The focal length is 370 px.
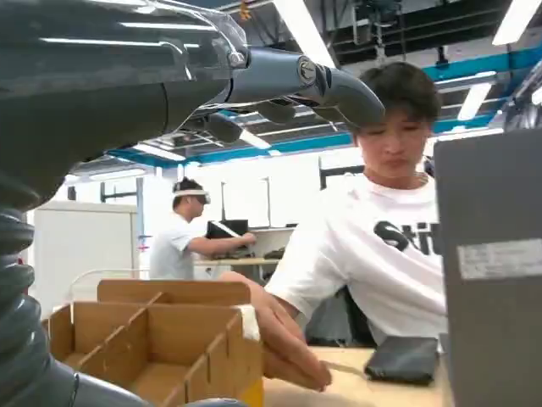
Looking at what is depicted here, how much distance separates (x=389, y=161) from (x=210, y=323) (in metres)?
0.585

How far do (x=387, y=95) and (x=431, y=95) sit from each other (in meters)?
0.094

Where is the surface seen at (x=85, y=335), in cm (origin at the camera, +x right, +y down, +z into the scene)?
(-19.2, 13.7, 38.3)

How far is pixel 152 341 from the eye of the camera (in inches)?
13.90

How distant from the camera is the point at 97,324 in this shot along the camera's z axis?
0.377m

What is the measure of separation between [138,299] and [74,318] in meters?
0.065

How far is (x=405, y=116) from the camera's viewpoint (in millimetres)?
736

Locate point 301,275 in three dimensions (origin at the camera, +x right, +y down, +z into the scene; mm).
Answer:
(62, 145, 736)

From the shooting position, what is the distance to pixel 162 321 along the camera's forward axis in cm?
34.8

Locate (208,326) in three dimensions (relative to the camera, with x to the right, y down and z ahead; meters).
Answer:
(-0.056, 0.112, 0.332)

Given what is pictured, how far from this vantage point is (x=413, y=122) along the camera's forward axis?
0.743m

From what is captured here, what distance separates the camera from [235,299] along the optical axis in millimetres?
354

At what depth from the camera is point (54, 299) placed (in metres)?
0.561

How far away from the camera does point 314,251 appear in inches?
29.95

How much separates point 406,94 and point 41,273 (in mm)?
713

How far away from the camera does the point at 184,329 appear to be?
13.42 inches
